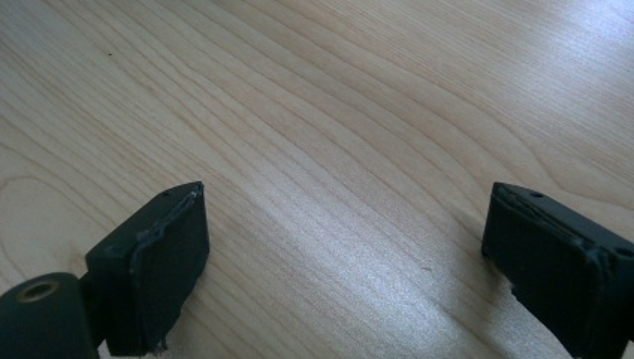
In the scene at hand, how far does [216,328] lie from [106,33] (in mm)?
141

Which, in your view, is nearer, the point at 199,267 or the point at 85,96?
the point at 199,267

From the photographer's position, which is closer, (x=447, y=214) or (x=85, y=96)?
(x=447, y=214)

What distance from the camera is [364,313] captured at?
0.303ft

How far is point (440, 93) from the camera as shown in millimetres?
130

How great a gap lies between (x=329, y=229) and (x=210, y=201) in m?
0.041

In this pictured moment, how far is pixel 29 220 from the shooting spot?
4.17 inches

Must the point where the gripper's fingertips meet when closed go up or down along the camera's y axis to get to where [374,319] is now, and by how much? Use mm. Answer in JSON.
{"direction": "down", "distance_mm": 33}

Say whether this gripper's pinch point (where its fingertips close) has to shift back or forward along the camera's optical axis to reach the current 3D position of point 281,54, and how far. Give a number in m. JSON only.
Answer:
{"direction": "forward", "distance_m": 0.029}

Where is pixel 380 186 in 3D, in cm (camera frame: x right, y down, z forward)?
(2.2, 0.2, 11.1)

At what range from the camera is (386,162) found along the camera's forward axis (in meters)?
0.116

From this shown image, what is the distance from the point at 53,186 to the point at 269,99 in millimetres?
82

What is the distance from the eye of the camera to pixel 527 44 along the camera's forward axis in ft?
0.471

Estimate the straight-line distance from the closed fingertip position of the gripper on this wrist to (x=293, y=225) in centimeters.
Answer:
2.0

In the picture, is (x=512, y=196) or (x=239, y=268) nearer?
(x=512, y=196)

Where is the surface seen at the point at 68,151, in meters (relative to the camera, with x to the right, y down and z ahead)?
(-0.091, -0.010, 0.118)

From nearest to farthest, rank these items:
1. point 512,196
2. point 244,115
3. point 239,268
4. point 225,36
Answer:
1. point 512,196
2. point 239,268
3. point 244,115
4. point 225,36

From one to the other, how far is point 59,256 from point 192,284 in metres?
0.054

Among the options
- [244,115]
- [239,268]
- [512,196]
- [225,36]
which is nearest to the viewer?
[512,196]

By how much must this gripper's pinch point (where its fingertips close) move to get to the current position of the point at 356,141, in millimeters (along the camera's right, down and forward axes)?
(6, -20, 8)

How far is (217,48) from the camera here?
0.143m

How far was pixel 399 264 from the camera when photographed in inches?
3.90

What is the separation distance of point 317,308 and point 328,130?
0.063 meters

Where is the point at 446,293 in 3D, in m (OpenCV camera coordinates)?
(0.038, 0.034, 0.095)

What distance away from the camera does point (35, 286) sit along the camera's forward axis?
0.052 m

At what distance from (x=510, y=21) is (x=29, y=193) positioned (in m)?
0.209

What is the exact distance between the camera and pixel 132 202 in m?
0.109
